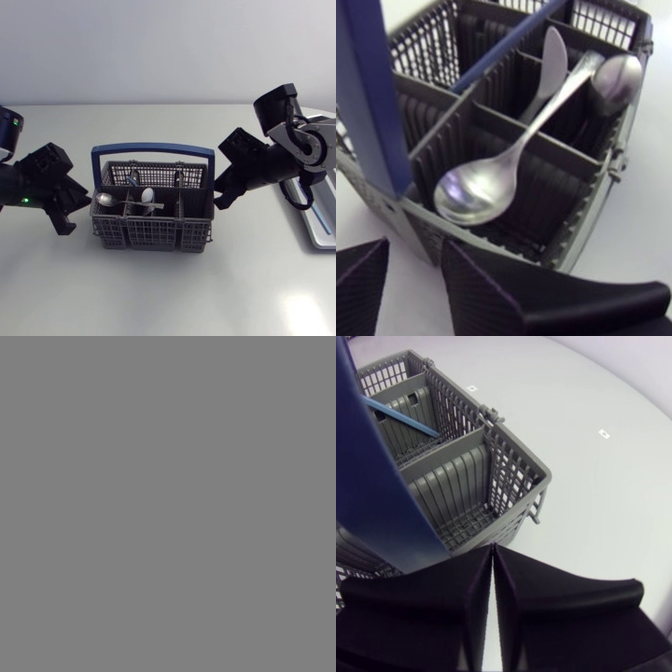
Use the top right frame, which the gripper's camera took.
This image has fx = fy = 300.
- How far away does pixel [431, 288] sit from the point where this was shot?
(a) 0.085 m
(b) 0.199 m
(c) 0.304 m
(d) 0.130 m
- b
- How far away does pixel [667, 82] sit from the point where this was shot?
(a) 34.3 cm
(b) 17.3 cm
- a
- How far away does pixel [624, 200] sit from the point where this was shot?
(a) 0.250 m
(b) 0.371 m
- a
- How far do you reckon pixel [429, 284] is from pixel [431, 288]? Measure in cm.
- 0.3 cm
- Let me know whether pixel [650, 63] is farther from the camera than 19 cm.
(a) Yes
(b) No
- a
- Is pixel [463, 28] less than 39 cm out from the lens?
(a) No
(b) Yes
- b
